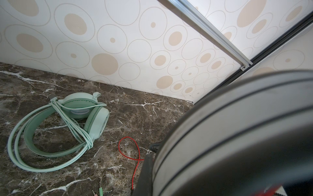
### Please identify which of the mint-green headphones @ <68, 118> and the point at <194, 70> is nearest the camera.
The mint-green headphones @ <68, 118>.

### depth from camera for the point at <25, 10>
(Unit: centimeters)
It's about 29.2 cm away.

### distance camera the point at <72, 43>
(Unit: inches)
It's about 15.0 in away.

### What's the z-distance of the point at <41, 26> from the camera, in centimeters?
Approximately 32.4 cm.

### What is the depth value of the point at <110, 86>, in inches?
Somewhere near 21.3 in.

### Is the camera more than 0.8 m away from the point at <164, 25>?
No

